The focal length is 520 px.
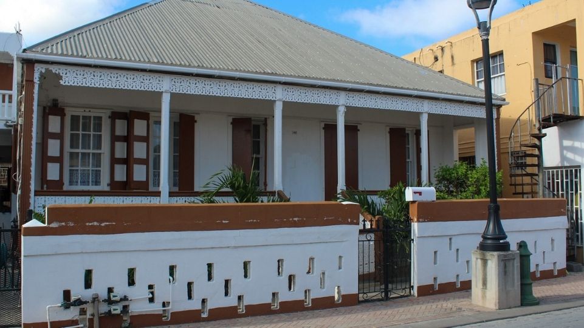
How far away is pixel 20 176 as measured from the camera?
1029cm

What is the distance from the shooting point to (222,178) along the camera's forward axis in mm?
13727

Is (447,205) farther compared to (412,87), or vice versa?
(412,87)

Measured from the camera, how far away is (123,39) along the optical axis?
489 inches

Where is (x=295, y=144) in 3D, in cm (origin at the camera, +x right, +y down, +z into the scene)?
(11, -56, 1520)

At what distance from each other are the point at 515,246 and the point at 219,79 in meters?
7.36

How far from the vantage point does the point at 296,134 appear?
15203 millimetres

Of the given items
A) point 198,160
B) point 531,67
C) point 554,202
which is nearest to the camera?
point 554,202

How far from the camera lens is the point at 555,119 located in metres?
14.4

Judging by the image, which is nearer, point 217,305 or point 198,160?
point 217,305

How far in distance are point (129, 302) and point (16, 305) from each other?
2193 millimetres

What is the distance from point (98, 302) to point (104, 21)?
30.1 ft

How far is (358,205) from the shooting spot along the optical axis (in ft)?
28.7

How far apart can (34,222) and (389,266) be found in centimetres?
597

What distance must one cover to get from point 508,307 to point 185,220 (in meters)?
5.35

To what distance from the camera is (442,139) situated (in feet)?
57.8

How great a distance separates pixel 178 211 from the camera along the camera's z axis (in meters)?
7.26

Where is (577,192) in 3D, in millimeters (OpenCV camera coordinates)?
(7732, 767, 14125)

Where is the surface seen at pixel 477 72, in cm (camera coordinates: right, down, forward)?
(712, -351, 2000)

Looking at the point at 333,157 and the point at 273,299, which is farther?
the point at 333,157

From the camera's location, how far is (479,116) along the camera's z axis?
15414 millimetres

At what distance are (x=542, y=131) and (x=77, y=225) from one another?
13.7 m

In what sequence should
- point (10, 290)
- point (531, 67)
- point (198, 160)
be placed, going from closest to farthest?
point (10, 290) < point (198, 160) < point (531, 67)
